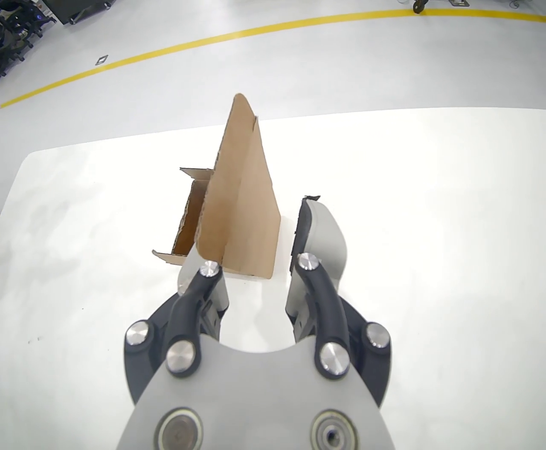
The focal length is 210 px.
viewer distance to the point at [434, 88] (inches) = 38.9
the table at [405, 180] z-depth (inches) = 9.4
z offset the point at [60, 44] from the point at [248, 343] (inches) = 68.1
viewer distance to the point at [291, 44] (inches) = 50.7
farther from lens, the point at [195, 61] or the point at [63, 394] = point at [195, 61]
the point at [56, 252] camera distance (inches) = 11.9
